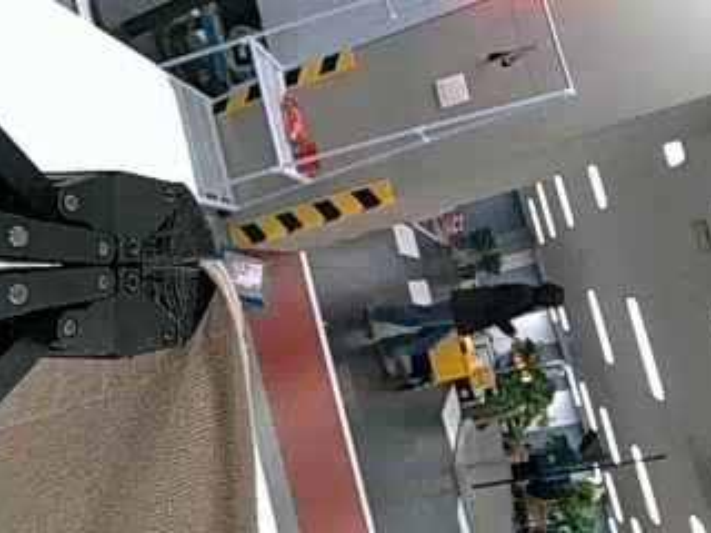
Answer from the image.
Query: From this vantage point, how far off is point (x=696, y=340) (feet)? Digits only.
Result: 13.4
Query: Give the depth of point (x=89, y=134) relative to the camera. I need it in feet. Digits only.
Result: 1.5
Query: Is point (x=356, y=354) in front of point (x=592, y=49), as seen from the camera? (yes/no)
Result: no
